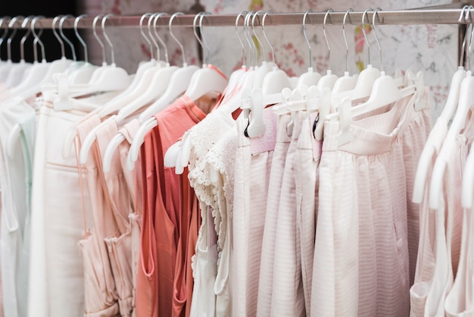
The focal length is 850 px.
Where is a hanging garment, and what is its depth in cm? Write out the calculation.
Location: (426, 237)
Endpoints: (417, 315), (438, 120)
Span in pixels = sqrt((438 - 417)**2 + (315 - 120)**2) = 196 px
Actual span ~ 24.2 cm
Depth = focal length * actual span / span in pixels = 850 * 24.2 / 196 = 104.9 cm
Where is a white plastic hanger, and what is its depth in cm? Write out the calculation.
Location: (441, 120)
Endpoints: (414, 202), (467, 6)
Span in pixels = sqrt((467 - 414)**2 + (202 - 6)**2) = 203 px
Actual span ~ 24.6 cm
Depth = focal length * actual span / span in pixels = 850 * 24.6 / 203 = 103.0 cm
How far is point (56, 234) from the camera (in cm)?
145.4
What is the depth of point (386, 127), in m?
1.246
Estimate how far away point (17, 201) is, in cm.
153.6
